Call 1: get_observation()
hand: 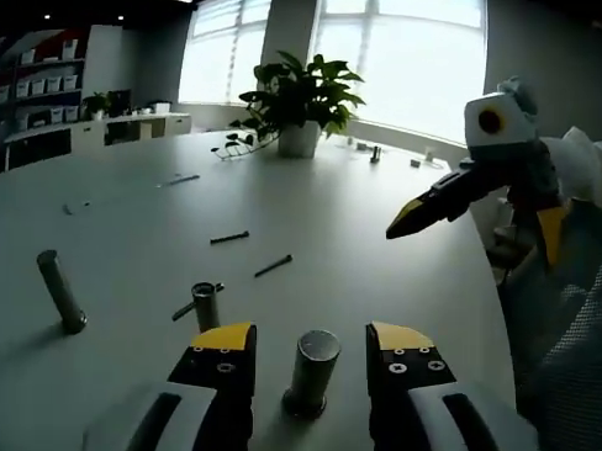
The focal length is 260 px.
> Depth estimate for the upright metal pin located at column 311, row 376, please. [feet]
0.4 ft
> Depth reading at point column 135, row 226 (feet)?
1.0 ft
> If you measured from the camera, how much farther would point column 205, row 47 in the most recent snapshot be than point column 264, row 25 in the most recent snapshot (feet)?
1.8 ft
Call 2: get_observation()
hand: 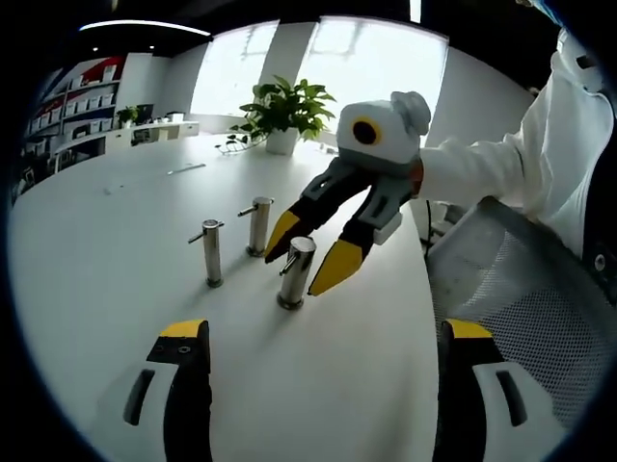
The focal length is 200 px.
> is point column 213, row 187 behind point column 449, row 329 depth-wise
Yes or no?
yes
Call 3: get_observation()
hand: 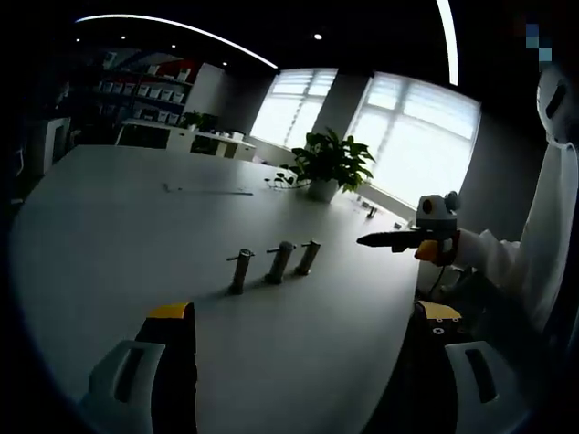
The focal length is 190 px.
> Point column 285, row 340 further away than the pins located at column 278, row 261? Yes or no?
no
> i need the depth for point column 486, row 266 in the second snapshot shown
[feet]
0.7 ft
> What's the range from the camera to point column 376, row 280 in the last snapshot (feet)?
1.3 ft
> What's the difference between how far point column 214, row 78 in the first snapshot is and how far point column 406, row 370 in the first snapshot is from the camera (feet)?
10.1 ft
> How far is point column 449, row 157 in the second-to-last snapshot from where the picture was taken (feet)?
0.7 ft
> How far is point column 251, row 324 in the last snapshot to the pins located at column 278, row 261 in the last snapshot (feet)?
0.3 ft
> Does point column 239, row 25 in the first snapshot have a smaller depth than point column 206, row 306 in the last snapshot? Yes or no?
no
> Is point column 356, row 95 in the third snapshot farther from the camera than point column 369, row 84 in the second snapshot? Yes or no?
yes
